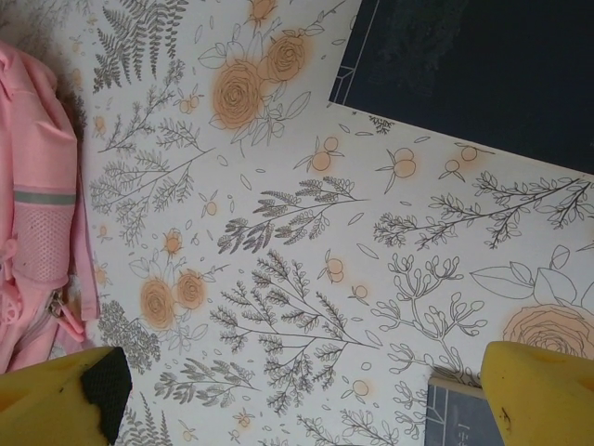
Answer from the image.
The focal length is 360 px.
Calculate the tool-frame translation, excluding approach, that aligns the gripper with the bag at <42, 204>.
left: 21.8 cm and down: 4.3 cm

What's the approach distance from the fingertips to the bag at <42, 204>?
21.4 cm

